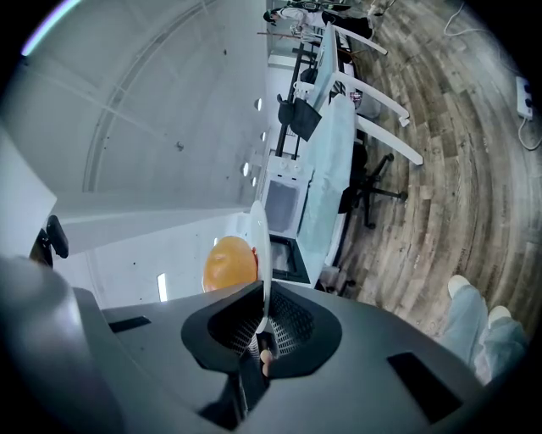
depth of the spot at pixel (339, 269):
52.5in
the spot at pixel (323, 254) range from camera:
20.8in
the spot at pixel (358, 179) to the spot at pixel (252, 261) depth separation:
23.3in
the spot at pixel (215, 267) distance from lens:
4.8in
